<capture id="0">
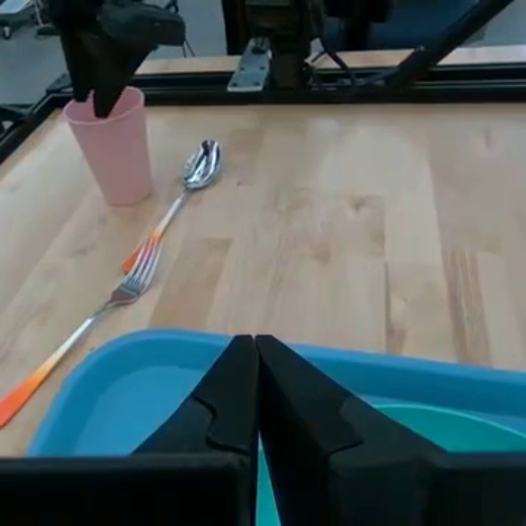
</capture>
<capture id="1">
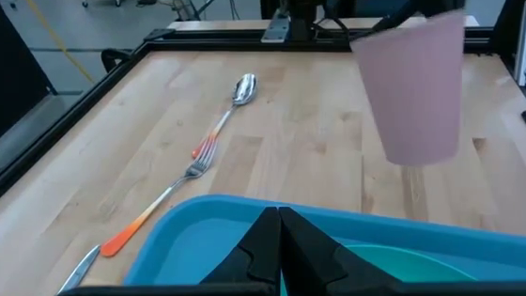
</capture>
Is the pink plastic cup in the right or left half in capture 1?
right
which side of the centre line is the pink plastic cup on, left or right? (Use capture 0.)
left
